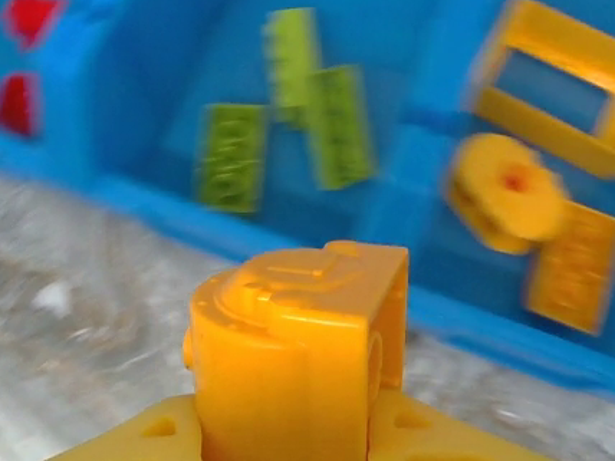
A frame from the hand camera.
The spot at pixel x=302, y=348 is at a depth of 70 millimetres.
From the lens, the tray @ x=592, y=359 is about 251 millimetres away.
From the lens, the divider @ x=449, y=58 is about 227 millimetres away.
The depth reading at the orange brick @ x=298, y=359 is 71 millimetres.
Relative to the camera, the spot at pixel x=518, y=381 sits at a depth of 303 millimetres.
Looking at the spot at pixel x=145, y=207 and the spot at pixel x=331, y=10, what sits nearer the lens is the spot at pixel x=145, y=207.
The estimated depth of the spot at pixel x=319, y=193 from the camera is 325 millimetres.
